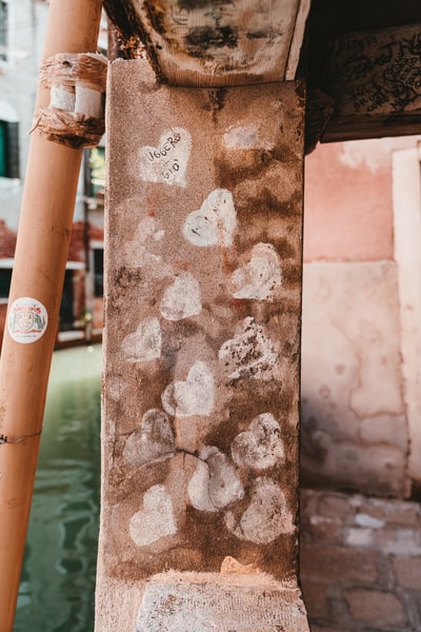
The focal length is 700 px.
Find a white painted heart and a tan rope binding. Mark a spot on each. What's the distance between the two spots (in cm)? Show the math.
White painted heart: at (262, 514), depth ≈ 102.8 cm
Tan rope binding: at (73, 99), depth ≈ 113.4 cm
Offset in the image plane ≈ 70.4 cm
Depth offset = 113.4 - 102.8 = 10.6 cm
Distance = √(offset in the image plane² + depth offset²) = √(70.4² + 10.6²) = 71.2 cm
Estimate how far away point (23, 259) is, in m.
1.124
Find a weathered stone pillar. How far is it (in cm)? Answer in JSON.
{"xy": [201, 355], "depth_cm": 104.0}
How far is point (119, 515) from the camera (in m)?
1.035
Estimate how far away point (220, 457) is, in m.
1.035
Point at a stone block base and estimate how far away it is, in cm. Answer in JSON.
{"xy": [220, 604], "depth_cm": 97.4}
